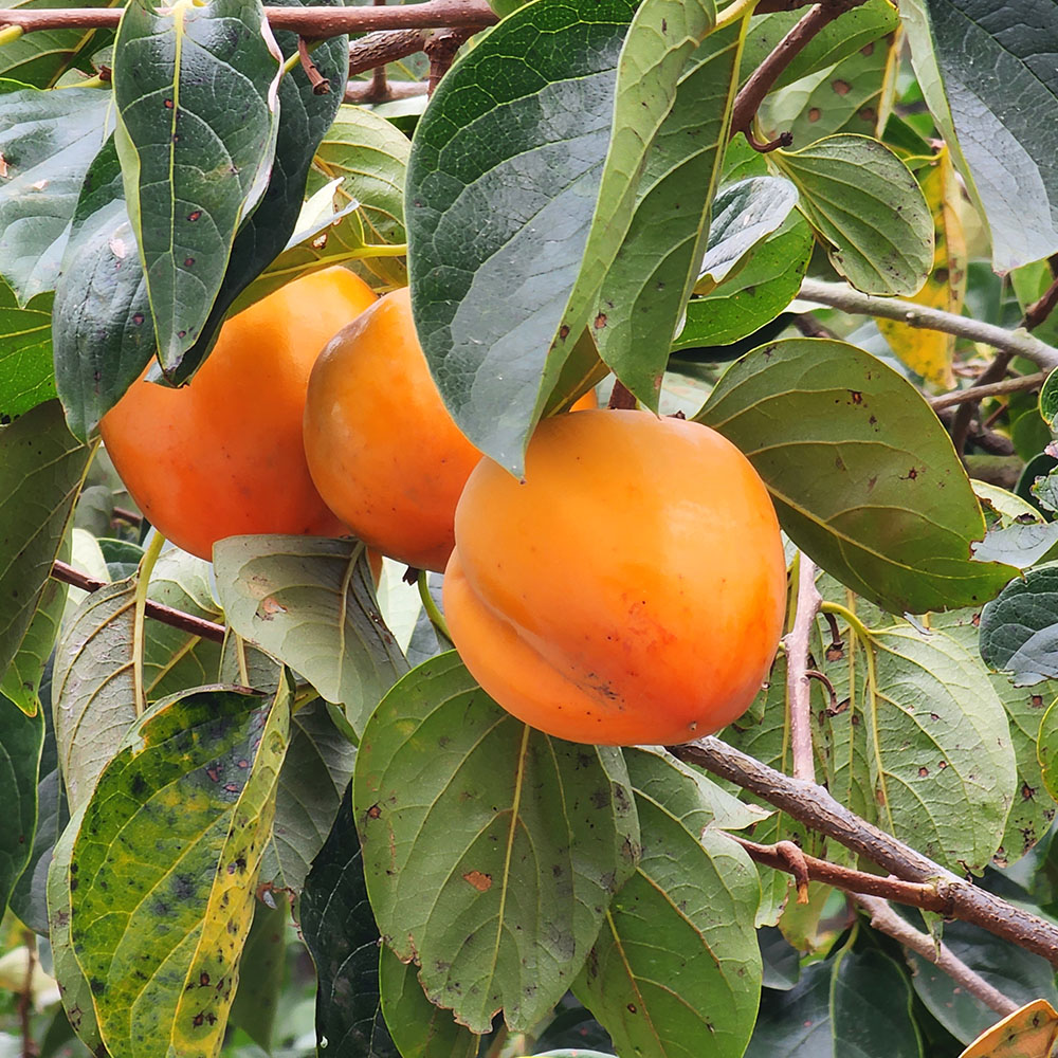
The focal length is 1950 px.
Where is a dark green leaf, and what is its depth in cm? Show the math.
Position in the image: (487, 844)
Edge pixels: (430, 663), (541, 1016)
Span in pixels = sqrt((541 - 430)**2 + (1016 - 663)**2) = 370 px
Real span ~ 8.9 cm
Depth = focal length * real span / span in pixels = 1950 * 8.9 / 370 = 46.9 cm
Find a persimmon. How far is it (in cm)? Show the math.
Position in the image: (619, 579)
Edge pixels: (448, 566), (784, 591)
Span in pixels = sqrt((784 - 448)**2 + (591 - 566)**2) = 337 px
Real span ~ 6.7 cm
Depth = focal length * real span / span in pixels = 1950 * 6.7 / 337 = 38.8 cm
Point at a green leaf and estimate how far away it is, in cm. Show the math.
Position in the image: (664, 196)
Edge pixels: (633, 393), (699, 5)
Span in pixels = sqrt((699 - 633)**2 + (393 - 5)**2) = 394 px
Real span ~ 7.4 cm
Depth = focal length * real span / span in pixels = 1950 * 7.4 / 394 = 36.6 cm
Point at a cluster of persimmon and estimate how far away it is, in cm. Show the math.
Position in the image: (518, 559)
Edge pixels: (143, 379), (772, 643)
Span in pixels = sqrt((772 - 143)**2 + (643 - 379)**2) = 682 px
Real span ~ 14.1 cm
Depth = focal length * real span / span in pixels = 1950 * 14.1 / 682 = 40.3 cm
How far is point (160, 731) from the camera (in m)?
0.46
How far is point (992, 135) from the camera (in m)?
0.38
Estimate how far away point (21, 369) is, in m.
0.50
